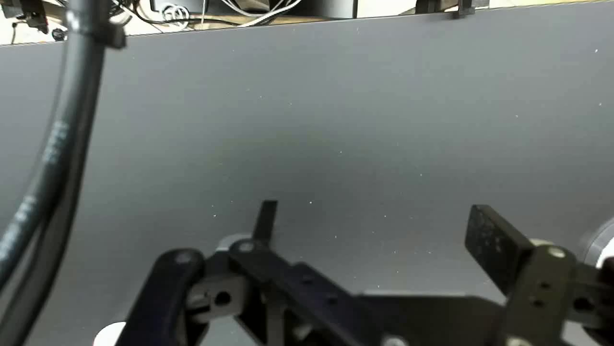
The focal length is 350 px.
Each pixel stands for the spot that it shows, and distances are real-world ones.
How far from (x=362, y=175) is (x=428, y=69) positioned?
14.7 cm

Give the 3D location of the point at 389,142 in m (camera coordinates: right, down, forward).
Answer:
(0.099, -0.039, 0.436)

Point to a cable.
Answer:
(62, 144)

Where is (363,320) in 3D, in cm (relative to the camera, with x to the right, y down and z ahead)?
(1.2, 3.1, 7.5)

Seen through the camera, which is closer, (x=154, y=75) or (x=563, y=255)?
(x=563, y=255)

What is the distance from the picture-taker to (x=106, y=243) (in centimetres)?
44.3

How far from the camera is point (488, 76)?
16.62 inches

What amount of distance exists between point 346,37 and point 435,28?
0.338ft

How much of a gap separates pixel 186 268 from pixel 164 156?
0.34m

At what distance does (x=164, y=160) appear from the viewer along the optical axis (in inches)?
16.43

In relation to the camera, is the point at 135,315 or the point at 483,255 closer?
the point at 135,315

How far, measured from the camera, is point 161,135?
16.07 inches

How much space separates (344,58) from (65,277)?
1.453 ft

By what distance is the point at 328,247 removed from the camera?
18.58 inches

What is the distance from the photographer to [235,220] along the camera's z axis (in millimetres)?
448

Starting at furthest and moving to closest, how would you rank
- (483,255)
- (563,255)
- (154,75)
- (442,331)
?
(154,75), (483,255), (563,255), (442,331)

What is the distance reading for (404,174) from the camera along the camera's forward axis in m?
0.45

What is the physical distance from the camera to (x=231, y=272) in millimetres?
111
